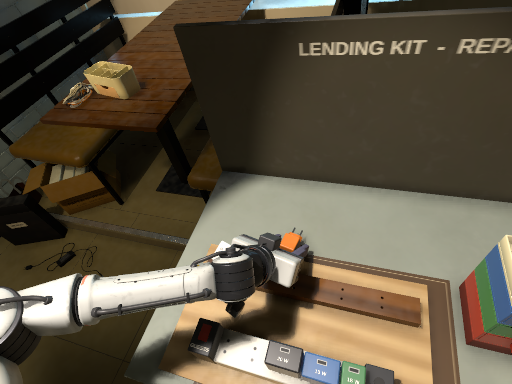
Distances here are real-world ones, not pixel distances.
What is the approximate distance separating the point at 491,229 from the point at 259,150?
0.568m

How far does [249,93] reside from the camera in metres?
0.674

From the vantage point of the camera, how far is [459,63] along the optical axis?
1.663 ft

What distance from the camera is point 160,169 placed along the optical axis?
2111 mm

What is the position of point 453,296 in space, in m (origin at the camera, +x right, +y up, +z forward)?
(0.390, -0.206, 0.591)

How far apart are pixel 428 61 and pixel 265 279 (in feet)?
1.528

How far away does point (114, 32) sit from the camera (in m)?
2.347

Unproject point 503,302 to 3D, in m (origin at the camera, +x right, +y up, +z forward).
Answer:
(0.359, -0.160, 0.433)

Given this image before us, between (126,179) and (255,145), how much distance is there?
158.8 cm

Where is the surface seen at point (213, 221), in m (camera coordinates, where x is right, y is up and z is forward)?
(-0.114, -0.079, 0.800)

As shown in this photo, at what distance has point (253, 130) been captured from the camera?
0.755 meters

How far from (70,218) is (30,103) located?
74.7 cm

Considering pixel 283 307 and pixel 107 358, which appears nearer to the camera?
pixel 283 307

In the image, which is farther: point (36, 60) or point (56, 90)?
point (56, 90)

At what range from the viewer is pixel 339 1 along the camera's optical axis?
1.171 metres

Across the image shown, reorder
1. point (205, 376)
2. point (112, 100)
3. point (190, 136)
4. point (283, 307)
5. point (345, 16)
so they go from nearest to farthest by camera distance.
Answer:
point (345, 16), point (205, 376), point (283, 307), point (112, 100), point (190, 136)

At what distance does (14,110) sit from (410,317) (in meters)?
2.217

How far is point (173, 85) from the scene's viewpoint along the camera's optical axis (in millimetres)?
1315

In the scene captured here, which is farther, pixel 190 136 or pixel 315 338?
pixel 190 136

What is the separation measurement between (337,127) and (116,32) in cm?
239.7

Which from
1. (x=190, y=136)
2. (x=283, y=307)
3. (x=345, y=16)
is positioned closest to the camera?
(x=345, y=16)

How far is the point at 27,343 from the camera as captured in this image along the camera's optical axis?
1.198ft

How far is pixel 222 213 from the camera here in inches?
32.02
